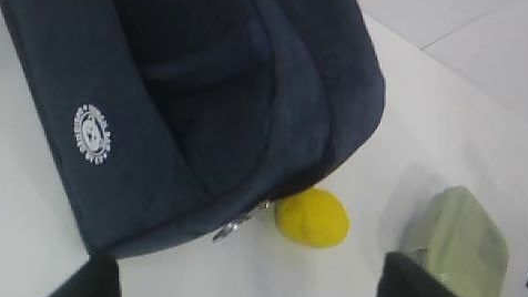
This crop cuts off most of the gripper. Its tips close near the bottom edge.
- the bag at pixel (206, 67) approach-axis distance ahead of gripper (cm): 14
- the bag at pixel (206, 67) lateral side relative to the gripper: left
